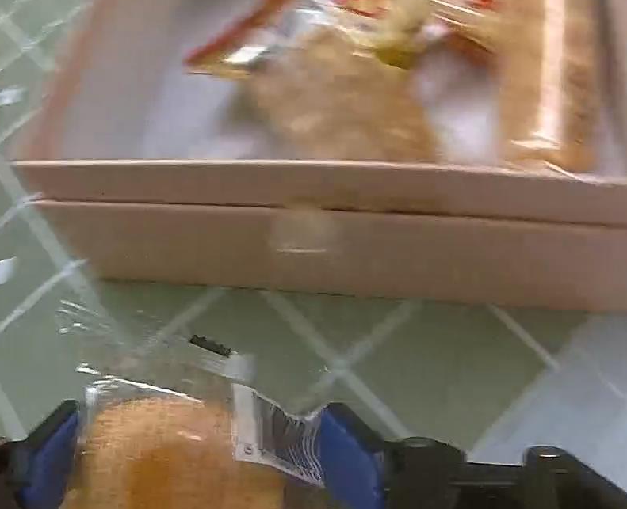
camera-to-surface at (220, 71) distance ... 20.2cm
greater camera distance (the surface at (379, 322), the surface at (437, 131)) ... the surface at (437, 131)
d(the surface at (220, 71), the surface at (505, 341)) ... 13.3cm
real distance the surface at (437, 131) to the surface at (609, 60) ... 8.0cm
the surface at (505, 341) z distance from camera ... 18.2cm
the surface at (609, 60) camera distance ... 20.7cm
